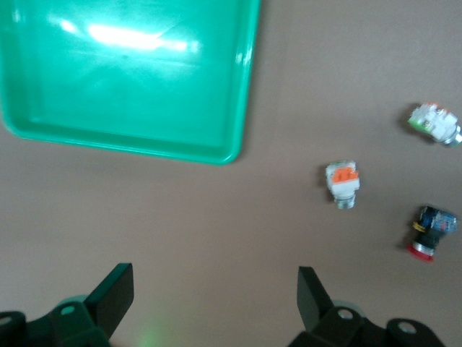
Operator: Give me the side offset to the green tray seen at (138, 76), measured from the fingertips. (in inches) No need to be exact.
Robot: left: 5 in
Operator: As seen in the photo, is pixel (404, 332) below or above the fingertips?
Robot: below
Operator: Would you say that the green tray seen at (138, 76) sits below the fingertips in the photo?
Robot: no
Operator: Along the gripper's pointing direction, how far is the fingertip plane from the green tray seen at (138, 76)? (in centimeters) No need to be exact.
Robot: 23 cm
